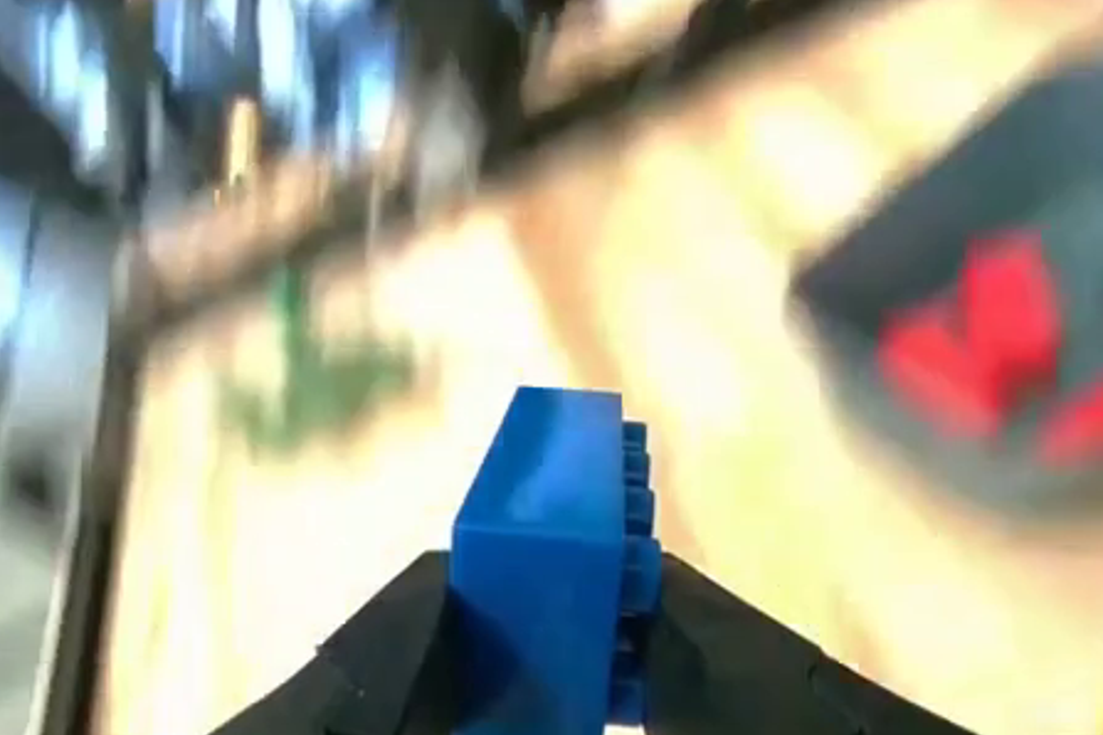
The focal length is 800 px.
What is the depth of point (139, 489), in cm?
61.6
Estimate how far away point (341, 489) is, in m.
0.521
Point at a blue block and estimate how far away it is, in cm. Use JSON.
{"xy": [553, 573], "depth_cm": 9.0}
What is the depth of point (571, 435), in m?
0.124
